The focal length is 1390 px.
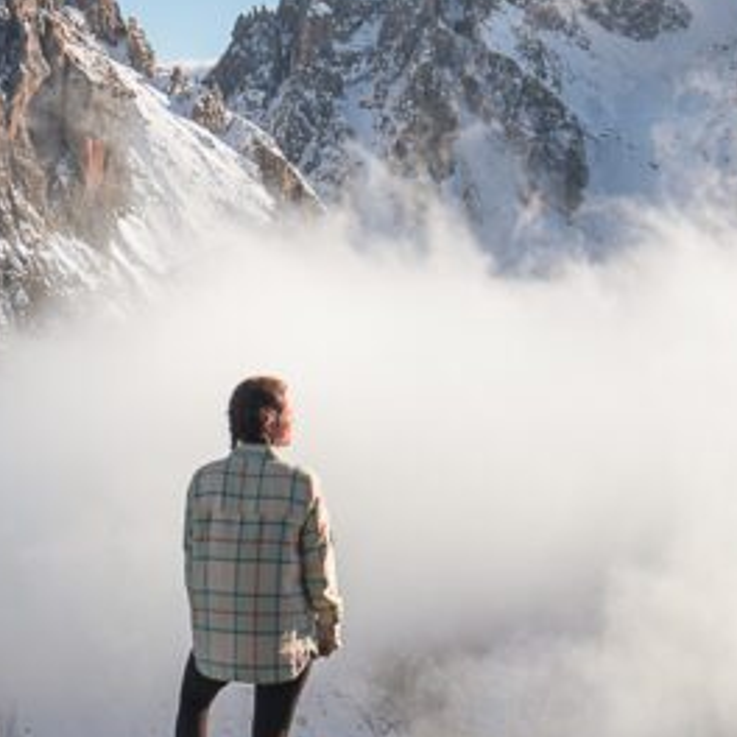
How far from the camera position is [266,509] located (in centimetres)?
1142

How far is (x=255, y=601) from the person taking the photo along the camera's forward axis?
11558 mm

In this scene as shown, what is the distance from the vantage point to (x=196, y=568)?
11.9 m

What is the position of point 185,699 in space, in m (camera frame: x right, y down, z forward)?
(-1.67, 3.03, 12.56)

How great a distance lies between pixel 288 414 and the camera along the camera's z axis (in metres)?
11.7

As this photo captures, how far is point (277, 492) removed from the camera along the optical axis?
1139cm

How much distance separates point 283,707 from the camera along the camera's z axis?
11879mm

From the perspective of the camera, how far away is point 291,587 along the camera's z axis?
38.0 feet

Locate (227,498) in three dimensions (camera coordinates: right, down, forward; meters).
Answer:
(-1.18, 1.12, 11.48)

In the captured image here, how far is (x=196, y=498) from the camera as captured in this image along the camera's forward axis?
11517 mm

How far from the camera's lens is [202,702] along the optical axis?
12.7 m
